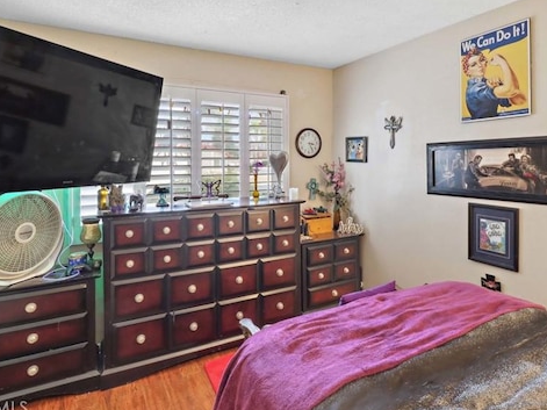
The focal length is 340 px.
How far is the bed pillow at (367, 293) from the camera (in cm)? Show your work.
Edges: (339, 302), (396, 284)
Physical size ≈ 36.8 cm
Size in the image = √((396 - 339)² + (302 - 284)²) = 60 px
Depth = focal length × physical size / size in the image = 340 × 36.8 / 60 = 208.5 cm
